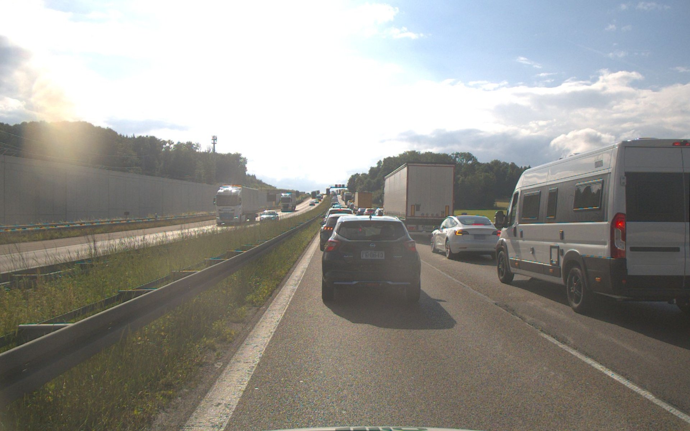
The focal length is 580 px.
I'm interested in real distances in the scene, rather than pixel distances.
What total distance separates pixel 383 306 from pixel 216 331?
3.26 m

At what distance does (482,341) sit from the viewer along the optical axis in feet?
23.2

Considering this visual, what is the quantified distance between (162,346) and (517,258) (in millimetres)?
8699

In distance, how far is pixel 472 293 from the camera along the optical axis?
11270mm

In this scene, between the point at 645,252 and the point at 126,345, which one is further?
the point at 645,252

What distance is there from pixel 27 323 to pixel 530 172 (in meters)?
9.62

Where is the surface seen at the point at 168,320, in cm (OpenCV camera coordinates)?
(-218, 124, 691)

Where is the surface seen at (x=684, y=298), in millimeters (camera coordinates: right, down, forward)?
(4584, 1131, 7961)

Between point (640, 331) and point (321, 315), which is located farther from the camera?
point (321, 315)

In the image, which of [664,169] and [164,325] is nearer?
[164,325]

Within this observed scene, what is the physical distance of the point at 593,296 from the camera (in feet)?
29.3

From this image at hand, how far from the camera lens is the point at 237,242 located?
48.4 feet

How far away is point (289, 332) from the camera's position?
742cm

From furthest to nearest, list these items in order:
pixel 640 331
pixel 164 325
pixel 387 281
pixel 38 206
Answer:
1. pixel 38 206
2. pixel 387 281
3. pixel 640 331
4. pixel 164 325

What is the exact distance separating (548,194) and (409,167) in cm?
1985

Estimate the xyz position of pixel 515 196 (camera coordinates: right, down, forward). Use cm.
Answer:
(364, -33, 1285)

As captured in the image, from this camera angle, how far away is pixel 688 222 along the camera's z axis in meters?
8.08

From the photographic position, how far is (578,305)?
9.18m

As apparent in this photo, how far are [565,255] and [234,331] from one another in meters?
5.75

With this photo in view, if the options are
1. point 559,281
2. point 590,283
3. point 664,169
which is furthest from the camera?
point 559,281

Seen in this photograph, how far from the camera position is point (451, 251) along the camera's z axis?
19.7 metres

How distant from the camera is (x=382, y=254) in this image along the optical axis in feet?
31.9

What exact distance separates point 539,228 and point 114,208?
202 ft
